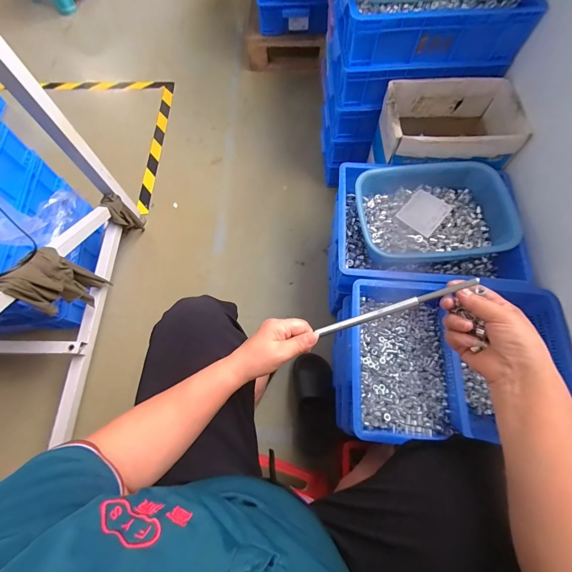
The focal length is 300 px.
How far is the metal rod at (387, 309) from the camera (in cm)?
36.2
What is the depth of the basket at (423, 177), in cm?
70.7
